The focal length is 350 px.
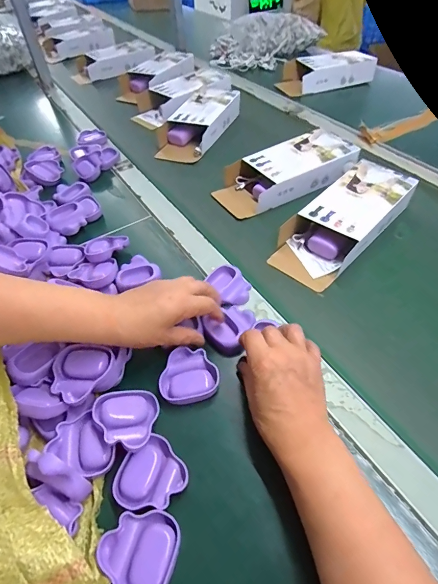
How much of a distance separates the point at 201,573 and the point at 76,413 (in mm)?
183

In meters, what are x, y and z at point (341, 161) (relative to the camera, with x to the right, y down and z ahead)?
(0.206, -0.220, 0.589)

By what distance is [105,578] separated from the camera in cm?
27.7

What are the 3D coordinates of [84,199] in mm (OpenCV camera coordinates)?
(-233, -159, 607)

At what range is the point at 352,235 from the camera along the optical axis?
461 mm

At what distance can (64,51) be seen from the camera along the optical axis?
3.673 ft

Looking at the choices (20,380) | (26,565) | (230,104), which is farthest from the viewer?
(230,104)

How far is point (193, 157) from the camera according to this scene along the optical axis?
69.6 cm

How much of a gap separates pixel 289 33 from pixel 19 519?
126.1 cm

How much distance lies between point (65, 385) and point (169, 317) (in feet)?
0.411

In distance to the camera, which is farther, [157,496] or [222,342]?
[222,342]

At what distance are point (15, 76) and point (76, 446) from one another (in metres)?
1.159

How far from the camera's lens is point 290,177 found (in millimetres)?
558

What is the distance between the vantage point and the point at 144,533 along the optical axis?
0.966ft

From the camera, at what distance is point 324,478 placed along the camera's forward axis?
10.58 inches

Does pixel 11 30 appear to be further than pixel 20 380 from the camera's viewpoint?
Yes

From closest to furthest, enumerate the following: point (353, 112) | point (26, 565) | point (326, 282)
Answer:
point (26, 565)
point (326, 282)
point (353, 112)

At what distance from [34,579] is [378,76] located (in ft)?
3.659

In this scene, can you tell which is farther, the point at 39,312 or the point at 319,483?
the point at 39,312

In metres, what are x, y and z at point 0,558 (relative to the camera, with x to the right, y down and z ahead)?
(-0.149, 0.182, 0.239)

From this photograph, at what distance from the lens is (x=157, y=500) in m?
0.310

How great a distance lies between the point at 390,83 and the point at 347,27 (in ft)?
5.689

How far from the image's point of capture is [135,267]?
498 mm
